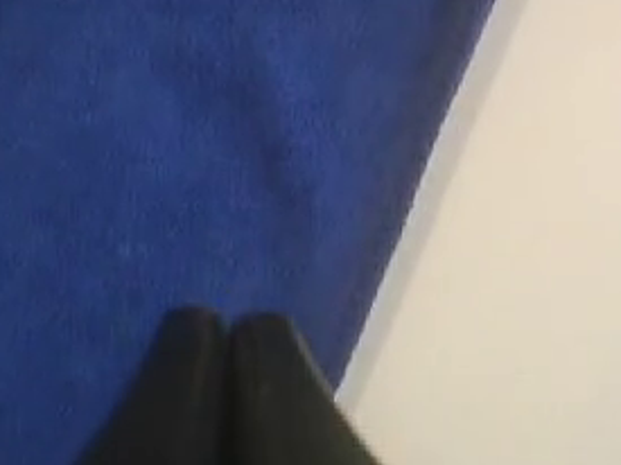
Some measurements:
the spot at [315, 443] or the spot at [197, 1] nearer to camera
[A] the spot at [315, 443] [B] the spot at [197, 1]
[A] the spot at [315, 443]
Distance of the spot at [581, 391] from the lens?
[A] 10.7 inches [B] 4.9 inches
[A] 10.7 inches
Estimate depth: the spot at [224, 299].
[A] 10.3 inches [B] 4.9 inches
[A] 10.3 inches
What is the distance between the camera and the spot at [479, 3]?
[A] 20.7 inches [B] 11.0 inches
[B] 11.0 inches
